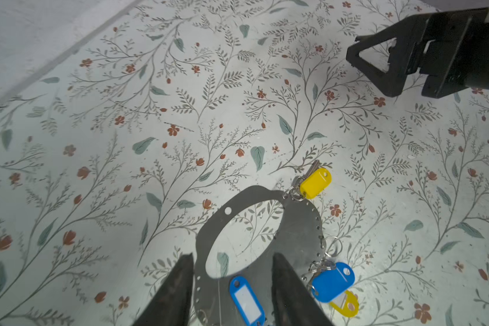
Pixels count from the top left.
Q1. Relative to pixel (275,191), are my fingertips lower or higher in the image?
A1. lower

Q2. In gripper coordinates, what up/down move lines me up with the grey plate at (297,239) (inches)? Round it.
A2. down 4 in

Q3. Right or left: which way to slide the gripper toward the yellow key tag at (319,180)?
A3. right

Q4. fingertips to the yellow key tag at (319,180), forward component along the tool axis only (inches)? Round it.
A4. about 6 in

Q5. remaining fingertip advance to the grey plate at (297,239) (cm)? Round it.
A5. about 10 cm

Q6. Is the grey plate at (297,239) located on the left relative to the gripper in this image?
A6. no

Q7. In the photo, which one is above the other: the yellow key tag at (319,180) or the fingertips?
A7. the yellow key tag at (319,180)

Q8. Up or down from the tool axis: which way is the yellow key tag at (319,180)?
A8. down

